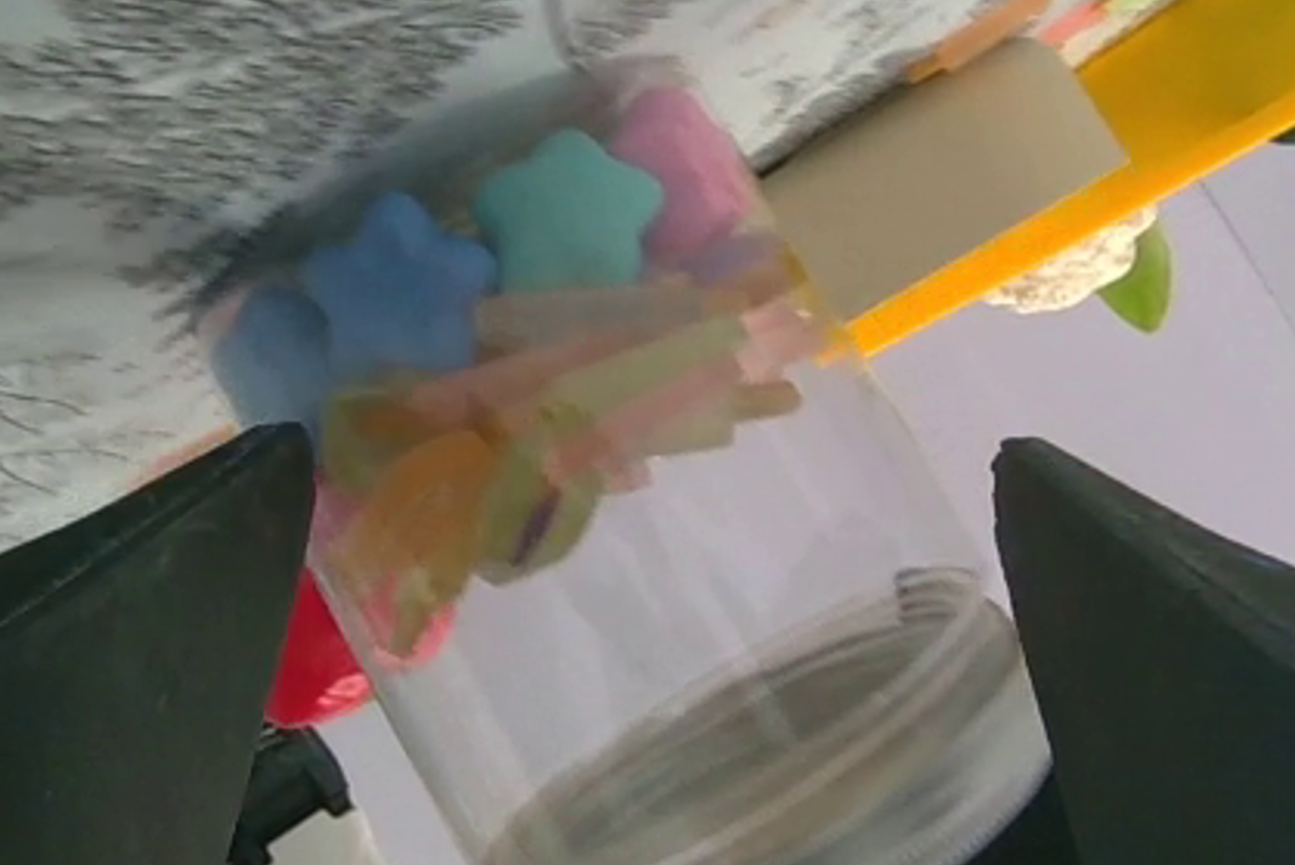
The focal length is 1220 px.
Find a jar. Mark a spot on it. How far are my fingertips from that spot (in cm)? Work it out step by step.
Where the fingertips would meet: at (649, 453), depth ≈ 14.9 cm
Jar: at (717, 714), depth ≈ 14.0 cm
Forward = object depth - fingertip depth = 14.0 - 14.9 = -0.9 cm
Right of the fingertips ≈ 0.8 cm
Down from the fingertips ≈ 2.9 cm
Straight-line distance = √(forward² + right² + down²) = √((-0.9)² + 0.8² + 2.9²) = 3.1 cm
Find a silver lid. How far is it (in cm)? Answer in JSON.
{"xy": [763, 820], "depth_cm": 13.5}
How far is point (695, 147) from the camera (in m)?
0.168
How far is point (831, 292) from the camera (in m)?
0.296
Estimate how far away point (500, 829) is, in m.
0.150
